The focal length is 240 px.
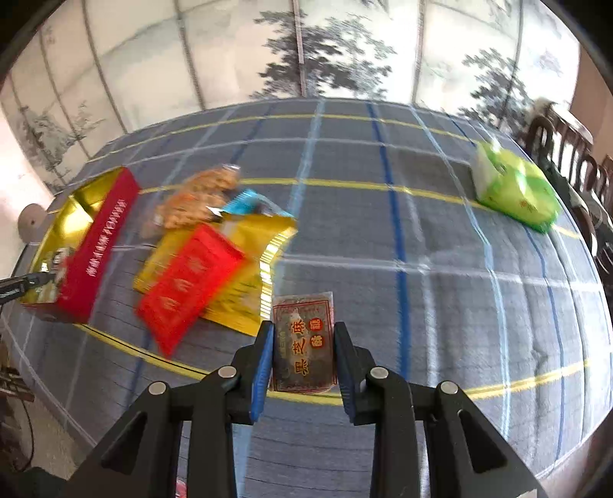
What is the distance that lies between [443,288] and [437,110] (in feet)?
3.56

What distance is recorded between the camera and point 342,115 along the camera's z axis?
37.8 centimetres

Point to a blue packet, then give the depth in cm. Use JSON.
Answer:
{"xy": [249, 201], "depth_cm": 21.3}

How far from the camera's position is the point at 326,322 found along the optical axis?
11.2 centimetres

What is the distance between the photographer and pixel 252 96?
82.2cm

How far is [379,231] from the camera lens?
213 mm

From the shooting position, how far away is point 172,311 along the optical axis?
16.4 centimetres

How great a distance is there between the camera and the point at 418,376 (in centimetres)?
13.9

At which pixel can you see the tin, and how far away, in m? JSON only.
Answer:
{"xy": [100, 245], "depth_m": 0.210}

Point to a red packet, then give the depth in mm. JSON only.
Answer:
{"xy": [188, 284], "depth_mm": 170}

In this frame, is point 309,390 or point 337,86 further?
point 337,86

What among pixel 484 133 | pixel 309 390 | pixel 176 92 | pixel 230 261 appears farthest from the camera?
pixel 176 92

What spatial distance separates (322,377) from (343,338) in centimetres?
2.3

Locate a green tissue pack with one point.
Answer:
[517,192]

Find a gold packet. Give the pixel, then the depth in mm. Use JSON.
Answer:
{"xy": [249, 268], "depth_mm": 176}

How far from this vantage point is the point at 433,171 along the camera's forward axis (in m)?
0.27

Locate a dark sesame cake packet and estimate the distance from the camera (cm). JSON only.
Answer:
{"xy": [303, 341], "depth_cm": 10.9}

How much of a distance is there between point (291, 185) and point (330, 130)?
0.535ft

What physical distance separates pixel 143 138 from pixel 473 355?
2.474ft

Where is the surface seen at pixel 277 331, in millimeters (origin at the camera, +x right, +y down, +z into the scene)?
(-12, 33, 113)

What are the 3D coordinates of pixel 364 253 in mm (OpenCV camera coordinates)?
(55, -11, 201)

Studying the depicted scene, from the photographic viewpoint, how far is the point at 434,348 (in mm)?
149

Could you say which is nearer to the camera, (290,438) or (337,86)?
(290,438)
